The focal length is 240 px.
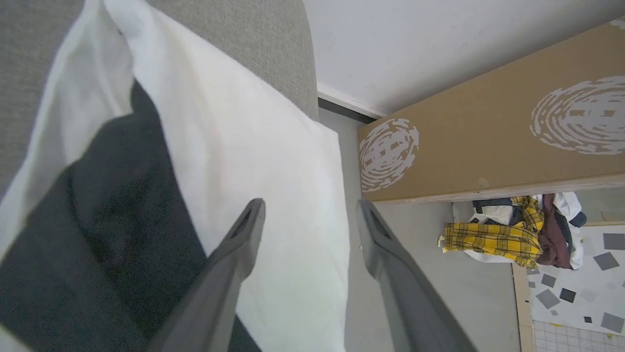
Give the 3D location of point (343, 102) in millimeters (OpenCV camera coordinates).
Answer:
(93, -207, 697)

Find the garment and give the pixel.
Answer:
(254, 127)

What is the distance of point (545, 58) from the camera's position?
0.429 metres

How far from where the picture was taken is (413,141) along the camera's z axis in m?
0.621

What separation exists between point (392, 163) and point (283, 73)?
51.4 centimetres

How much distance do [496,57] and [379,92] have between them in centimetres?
26.9

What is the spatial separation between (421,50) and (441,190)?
0.313 meters

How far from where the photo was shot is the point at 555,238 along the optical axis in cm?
91.9

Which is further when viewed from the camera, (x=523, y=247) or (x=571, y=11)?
(x=523, y=247)

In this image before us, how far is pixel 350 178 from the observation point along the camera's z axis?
0.725m

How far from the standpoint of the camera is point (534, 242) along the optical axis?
2.802ft

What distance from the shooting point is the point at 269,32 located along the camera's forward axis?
21.8cm

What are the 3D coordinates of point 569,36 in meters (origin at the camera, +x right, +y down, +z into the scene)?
(0.520, -0.276, 0.449)

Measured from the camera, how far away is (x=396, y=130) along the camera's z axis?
66.4cm

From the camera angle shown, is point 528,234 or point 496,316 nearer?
point 528,234

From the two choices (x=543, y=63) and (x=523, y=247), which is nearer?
(x=543, y=63)

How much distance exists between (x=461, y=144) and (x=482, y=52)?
0.201 meters

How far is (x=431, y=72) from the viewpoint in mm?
577
